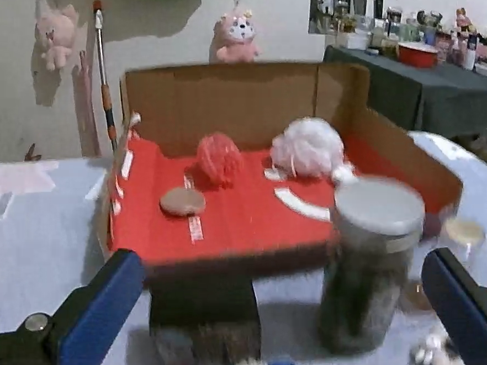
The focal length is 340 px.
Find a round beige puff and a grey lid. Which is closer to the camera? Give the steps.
Round beige puff: at (182, 201), depth ≈ 36.7 cm
Grey lid: at (380, 204), depth ≈ 19.0 cm
Compare the depths: 19.0 < 36.7
Closer: grey lid
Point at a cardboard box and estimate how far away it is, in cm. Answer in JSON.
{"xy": [335, 91], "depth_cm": 51.9}
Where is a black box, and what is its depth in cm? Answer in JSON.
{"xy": [204, 312], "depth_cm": 18.3}
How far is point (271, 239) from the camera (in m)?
0.335
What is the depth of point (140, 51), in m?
1.255
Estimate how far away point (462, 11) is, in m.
1.616
